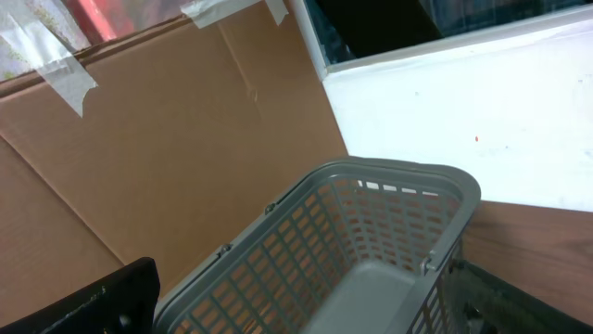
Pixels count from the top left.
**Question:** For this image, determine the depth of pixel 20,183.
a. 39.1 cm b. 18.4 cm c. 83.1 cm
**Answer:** a

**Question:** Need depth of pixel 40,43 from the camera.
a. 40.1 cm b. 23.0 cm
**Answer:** a

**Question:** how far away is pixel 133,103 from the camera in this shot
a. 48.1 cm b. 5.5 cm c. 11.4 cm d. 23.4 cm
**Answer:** a

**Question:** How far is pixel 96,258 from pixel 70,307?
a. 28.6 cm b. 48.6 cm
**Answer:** b

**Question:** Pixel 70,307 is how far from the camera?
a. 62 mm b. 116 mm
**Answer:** a

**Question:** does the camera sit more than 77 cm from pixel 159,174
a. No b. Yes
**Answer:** a

